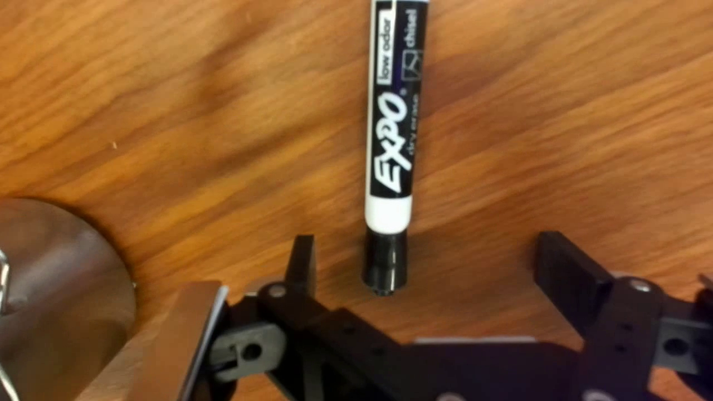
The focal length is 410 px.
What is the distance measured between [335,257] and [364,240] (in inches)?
0.62

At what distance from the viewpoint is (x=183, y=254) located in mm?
188

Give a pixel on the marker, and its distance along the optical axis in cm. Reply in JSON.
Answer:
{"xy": [392, 128], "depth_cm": 14.4}

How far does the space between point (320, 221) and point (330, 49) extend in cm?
6.9

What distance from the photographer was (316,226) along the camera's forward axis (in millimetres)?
176

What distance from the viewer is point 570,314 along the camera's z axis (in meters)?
0.134

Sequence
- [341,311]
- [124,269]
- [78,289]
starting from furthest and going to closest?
[124,269]
[78,289]
[341,311]

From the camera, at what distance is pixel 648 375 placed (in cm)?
8.1

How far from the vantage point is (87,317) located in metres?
0.163

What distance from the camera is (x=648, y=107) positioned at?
14.6 centimetres

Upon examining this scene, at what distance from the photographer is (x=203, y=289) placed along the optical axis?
0.116 meters

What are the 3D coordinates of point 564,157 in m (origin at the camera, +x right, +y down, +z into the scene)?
(0.079, -0.017, 0.155)

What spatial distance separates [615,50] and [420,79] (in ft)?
0.221

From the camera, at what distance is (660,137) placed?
14.9 cm

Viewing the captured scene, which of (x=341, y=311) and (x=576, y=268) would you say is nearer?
(x=341, y=311)

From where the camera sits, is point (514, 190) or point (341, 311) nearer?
point (341, 311)

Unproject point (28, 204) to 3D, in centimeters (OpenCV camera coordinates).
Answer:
(-14.1, 0.1, 17.7)

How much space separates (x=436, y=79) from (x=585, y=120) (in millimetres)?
56
